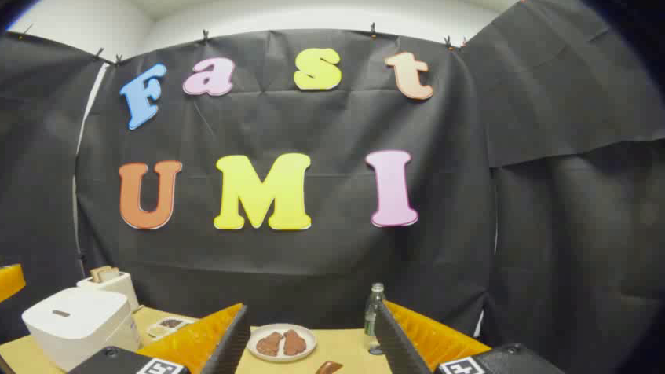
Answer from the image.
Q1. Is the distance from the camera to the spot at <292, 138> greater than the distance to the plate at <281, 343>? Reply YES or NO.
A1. YES.

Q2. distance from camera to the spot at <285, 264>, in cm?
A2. 86.3 cm, roughly.

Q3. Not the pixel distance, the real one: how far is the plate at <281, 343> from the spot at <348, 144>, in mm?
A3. About 822 mm, straight-line.

